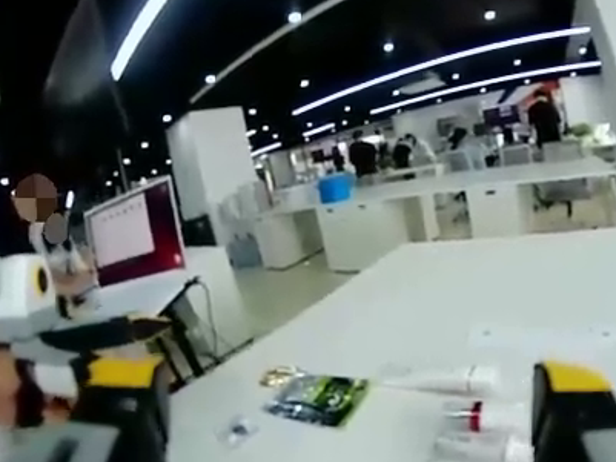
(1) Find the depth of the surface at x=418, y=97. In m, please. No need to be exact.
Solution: I'd estimate 5.2 m.
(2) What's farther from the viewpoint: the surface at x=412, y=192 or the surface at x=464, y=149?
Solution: The surface at x=464, y=149 is the farther one.
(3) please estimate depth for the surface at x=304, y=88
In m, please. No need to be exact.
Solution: It's 5.5 m away.
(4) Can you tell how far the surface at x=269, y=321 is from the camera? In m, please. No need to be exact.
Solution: 2.7 m or so.
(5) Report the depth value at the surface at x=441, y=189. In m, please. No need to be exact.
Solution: Roughly 2.5 m from the viewpoint.
